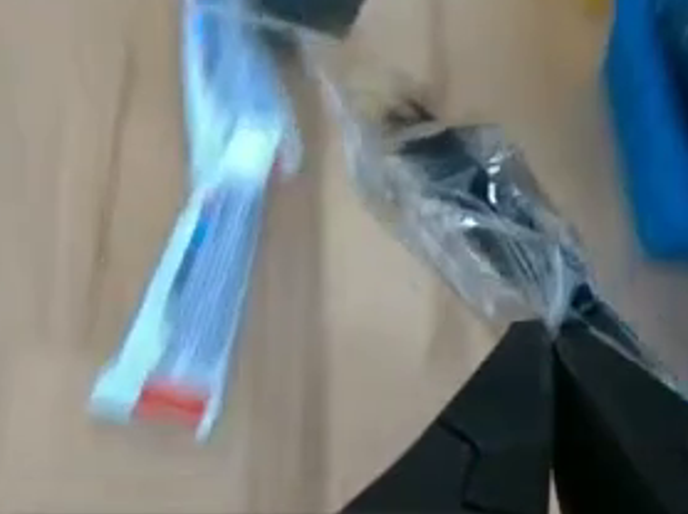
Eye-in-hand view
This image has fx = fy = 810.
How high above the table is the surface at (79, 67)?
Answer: 0 cm
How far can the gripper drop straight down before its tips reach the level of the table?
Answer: 15 cm
